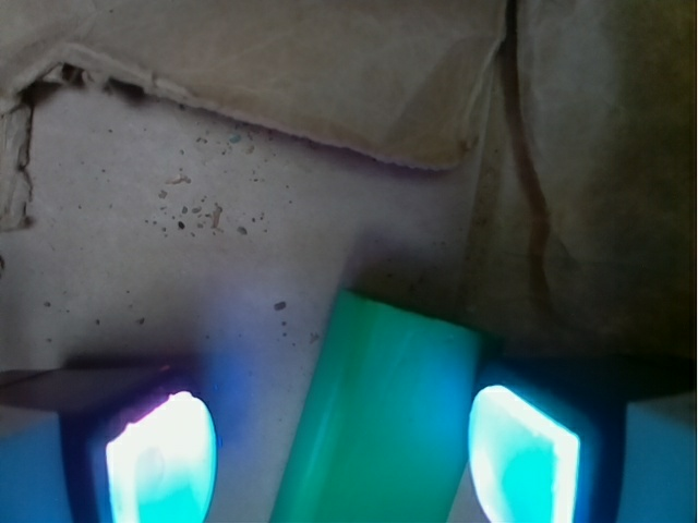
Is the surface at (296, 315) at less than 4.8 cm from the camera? no
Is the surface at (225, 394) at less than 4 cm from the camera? no
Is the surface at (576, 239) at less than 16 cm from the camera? yes
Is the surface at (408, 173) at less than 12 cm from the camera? yes
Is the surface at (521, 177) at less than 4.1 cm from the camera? no
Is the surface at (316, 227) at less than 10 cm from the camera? yes
